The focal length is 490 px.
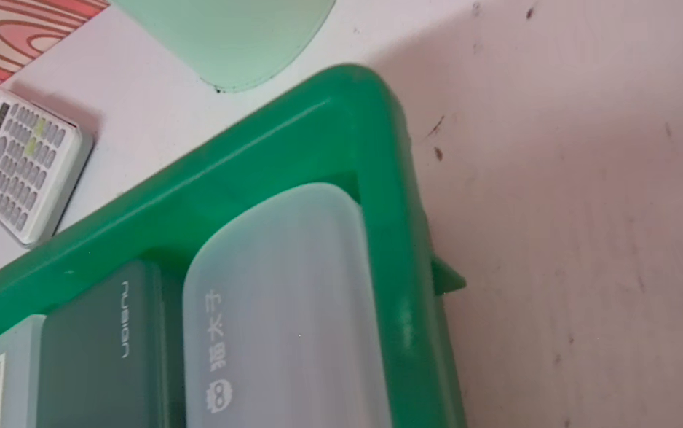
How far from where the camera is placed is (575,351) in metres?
0.143

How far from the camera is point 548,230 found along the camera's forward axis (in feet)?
0.528

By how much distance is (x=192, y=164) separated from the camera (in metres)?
0.174

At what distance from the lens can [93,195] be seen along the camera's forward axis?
1.074ft

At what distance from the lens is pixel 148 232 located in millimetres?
191

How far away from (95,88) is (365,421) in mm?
332

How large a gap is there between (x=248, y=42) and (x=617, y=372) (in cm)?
20.6

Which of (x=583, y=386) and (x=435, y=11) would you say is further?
(x=435, y=11)

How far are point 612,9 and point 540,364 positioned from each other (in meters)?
0.117

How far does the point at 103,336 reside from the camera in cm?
19.5

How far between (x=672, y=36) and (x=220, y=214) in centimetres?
16.0

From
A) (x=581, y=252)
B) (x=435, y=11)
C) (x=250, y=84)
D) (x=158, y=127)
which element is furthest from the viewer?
(x=158, y=127)

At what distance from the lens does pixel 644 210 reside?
0.148 meters

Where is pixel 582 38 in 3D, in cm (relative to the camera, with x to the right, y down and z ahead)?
(8.5, -5.6, 18.0)

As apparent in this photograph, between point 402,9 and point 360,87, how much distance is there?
0.333 ft

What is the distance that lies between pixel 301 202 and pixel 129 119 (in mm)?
210

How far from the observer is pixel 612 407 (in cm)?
13.2

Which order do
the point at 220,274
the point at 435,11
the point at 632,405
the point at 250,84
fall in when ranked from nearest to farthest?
1. the point at 632,405
2. the point at 220,274
3. the point at 435,11
4. the point at 250,84

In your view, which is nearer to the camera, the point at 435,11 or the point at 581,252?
the point at 581,252

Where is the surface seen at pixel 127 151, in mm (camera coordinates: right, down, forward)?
(-134, -34, 319)

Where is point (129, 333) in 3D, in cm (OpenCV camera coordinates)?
(-8.1, 4.4, 18.6)

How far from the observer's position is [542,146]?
0.566 ft

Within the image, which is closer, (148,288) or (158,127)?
(148,288)
